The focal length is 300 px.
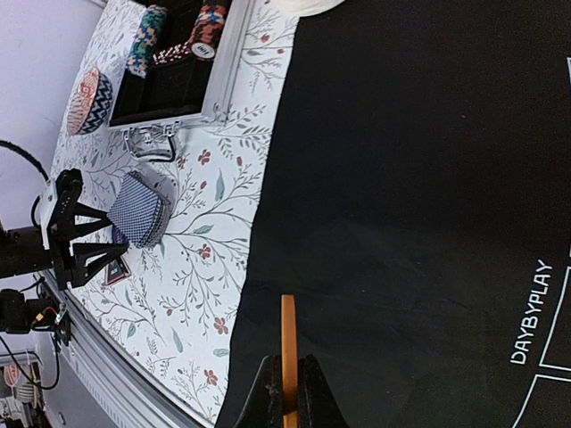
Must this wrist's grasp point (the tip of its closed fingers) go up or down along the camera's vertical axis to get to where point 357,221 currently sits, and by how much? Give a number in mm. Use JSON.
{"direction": "up", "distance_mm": 46}

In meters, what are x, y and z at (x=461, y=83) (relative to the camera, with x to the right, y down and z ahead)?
(0.127, -0.094, 0.183)

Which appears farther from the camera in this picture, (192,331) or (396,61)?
(192,331)

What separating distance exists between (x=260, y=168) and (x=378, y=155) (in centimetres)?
10.5

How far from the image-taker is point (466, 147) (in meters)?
0.181

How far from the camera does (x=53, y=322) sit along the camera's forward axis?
1.534 feet

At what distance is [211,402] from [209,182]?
231 millimetres

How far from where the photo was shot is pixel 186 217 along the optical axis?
306 millimetres

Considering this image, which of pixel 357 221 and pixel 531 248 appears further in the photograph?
pixel 357 221

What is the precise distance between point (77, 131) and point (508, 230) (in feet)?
1.727

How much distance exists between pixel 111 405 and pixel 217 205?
40.9 cm

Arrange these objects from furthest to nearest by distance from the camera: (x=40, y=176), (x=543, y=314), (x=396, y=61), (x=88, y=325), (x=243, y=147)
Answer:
(x=40, y=176) → (x=88, y=325) → (x=243, y=147) → (x=396, y=61) → (x=543, y=314)

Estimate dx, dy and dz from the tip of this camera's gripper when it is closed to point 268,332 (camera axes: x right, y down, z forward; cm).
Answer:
(-1.7, 4.7, 14.6)

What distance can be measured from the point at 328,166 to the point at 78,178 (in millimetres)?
252

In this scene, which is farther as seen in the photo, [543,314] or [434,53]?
[434,53]

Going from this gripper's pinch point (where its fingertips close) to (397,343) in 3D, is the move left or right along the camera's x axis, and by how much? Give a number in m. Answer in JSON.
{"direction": "right", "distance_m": 0.076}

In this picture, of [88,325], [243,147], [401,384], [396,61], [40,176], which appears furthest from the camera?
[40,176]

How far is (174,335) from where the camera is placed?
30.4cm

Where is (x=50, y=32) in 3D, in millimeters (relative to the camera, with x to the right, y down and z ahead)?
(-604, -459, 517)

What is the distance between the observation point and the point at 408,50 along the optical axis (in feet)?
0.671

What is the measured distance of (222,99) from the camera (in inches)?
11.02

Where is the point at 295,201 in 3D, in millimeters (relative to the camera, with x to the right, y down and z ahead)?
(7, -8, 242)

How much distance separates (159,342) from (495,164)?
1.234 feet

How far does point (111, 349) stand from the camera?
1.229ft

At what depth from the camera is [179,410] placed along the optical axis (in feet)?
0.971

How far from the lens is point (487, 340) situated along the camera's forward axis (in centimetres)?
16.1

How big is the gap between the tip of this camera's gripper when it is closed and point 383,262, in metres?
0.129
